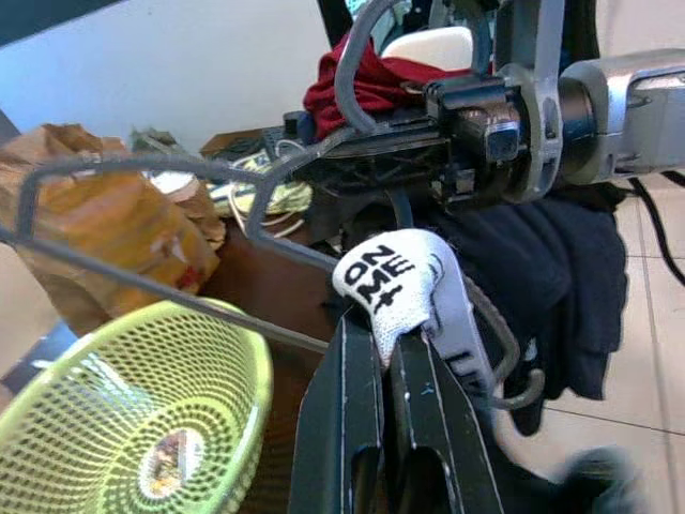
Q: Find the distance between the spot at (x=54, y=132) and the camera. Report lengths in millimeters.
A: I'd say 543 millimeters.
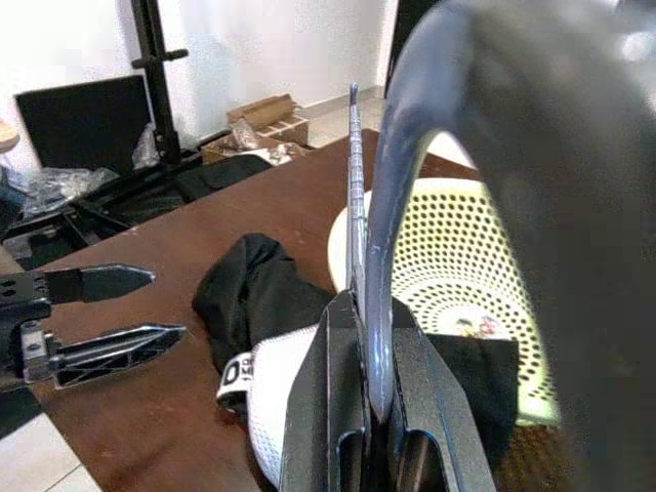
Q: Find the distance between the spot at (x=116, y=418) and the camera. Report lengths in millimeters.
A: I'd say 323 millimeters.
